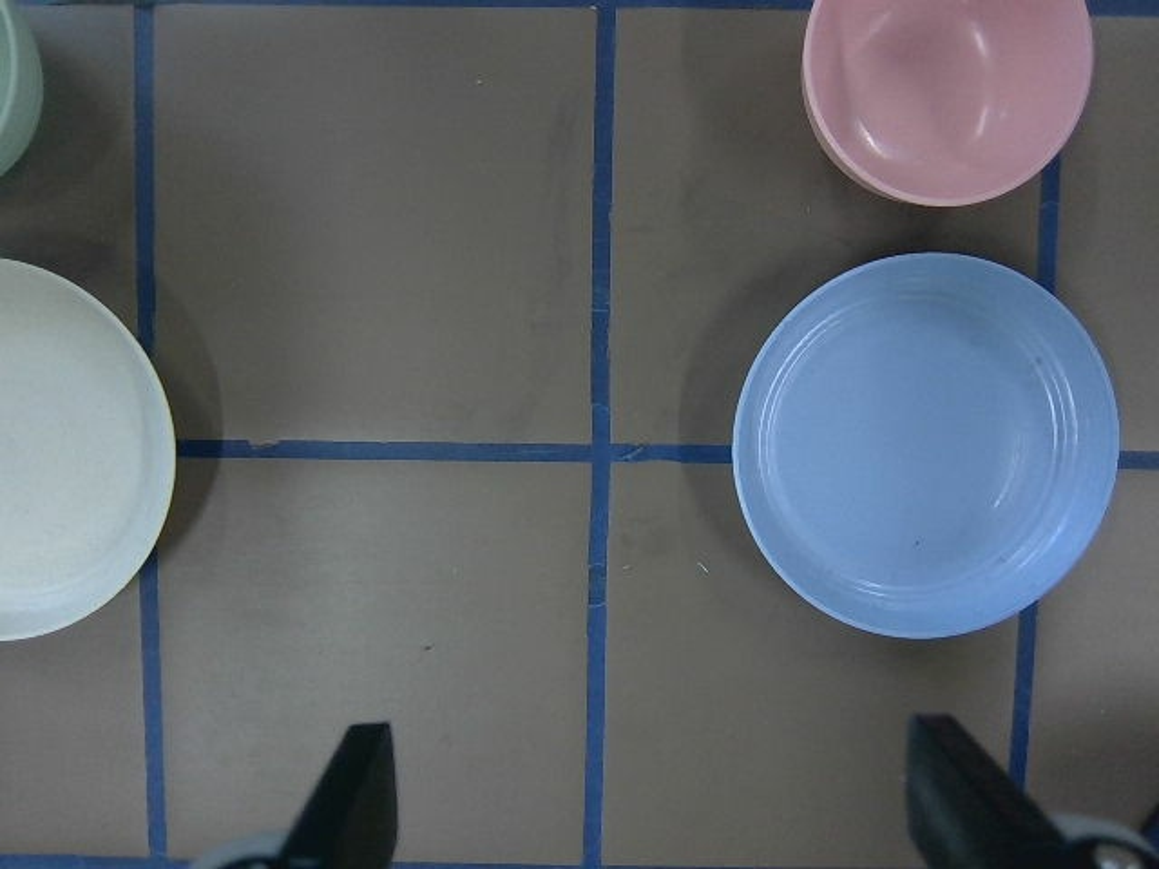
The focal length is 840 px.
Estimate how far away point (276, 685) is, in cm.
46.9
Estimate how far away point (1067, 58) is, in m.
0.401
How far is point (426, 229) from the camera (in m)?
0.452
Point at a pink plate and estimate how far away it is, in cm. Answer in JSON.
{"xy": [944, 100], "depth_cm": 44.0}
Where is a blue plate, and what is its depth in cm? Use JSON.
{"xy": [928, 429], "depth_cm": 45.7}
